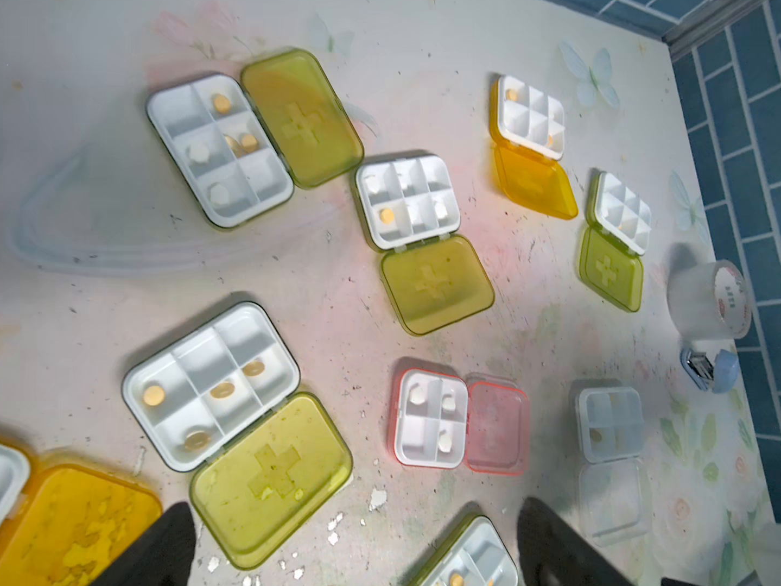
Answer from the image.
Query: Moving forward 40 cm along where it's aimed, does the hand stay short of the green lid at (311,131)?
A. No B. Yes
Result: A
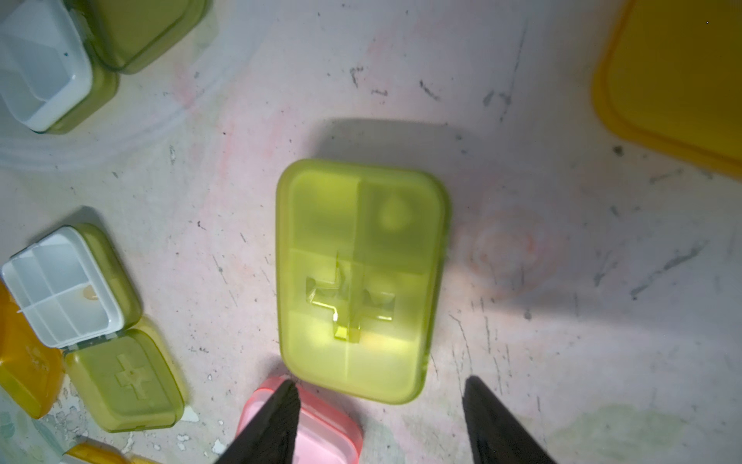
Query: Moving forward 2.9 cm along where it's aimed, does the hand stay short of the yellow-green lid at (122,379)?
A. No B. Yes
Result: B
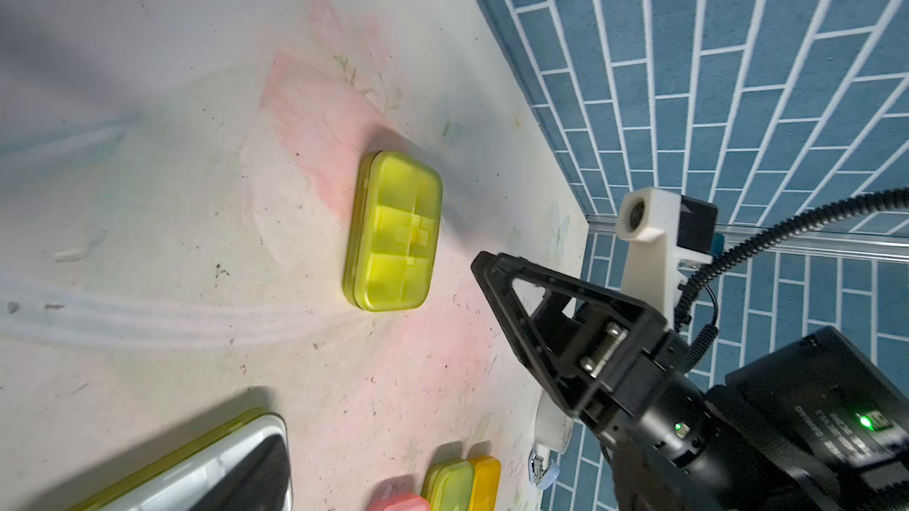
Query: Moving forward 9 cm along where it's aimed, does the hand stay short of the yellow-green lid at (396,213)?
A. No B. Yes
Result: B
